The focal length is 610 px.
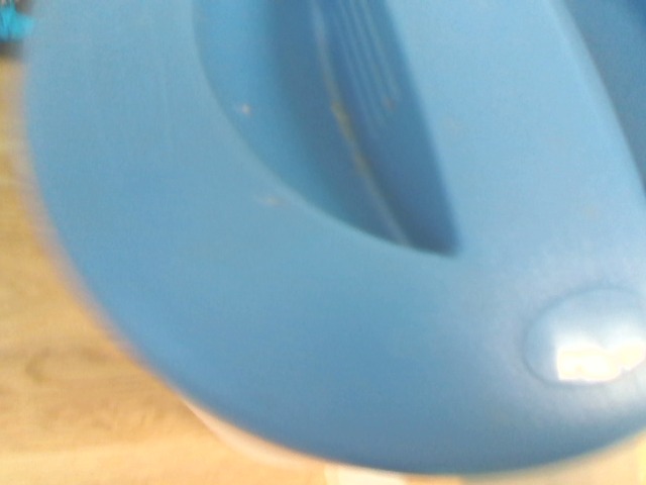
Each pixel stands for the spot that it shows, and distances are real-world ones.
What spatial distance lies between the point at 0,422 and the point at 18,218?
115mm

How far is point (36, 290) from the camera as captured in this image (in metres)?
0.33

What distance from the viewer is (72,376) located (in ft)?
1.03

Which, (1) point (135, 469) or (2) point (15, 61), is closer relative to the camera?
(1) point (135, 469)

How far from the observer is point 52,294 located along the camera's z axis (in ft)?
1.09

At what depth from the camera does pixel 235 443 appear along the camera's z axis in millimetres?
308

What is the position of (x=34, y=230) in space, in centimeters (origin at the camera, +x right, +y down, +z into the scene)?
(-16.2, -0.7, 34.8)

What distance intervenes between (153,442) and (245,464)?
47 millimetres

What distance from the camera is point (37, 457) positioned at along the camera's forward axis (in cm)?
29.4

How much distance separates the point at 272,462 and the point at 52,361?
12.3 centimetres

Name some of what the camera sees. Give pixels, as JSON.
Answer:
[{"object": "blurred blue lid", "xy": [303, 252]}]

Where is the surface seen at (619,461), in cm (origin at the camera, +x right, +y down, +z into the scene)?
(15.8, 11.6, 32.9)

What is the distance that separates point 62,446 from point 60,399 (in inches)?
0.90

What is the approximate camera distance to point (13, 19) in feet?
1.27

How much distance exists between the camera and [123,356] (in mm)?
323

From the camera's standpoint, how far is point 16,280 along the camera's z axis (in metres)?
0.33
